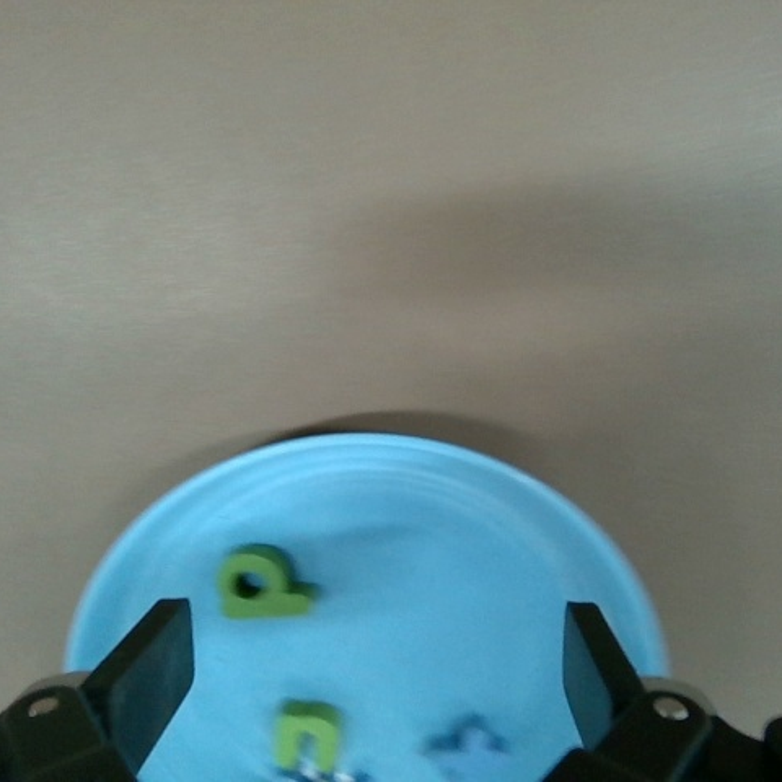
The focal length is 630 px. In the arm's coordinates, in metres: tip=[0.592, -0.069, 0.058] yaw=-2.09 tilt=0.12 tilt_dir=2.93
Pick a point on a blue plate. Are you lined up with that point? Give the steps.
Blue plate: pixel (429, 507)
Where the gripper would land: (381, 543)
Offset right in the picture ≈ 0.017 m
Offset up in the picture ≈ 0.013 m
Picture right, in the arm's axes = (cos(yaw), sin(yaw)) = (cos(-2.09), sin(-2.09)) = (-0.496, -0.868)
Picture up, in the arm's axes = (-sin(yaw), cos(yaw)) = (0.868, -0.496)
Move = offset right * picture right + offset up * picture up = 0.017 * (-0.496, -0.868) + 0.013 * (0.868, -0.496) = (0.003, -0.021) m
Goal = tip + move = (0.592, -0.069) + (0.003, -0.021) = (0.595, -0.090) m
Length of the move = sqrt(0.003^2 + (-0.021)^2) = 0.021 m
Lined up (within 0.02 m)? 0.021 >= 0.02, so no
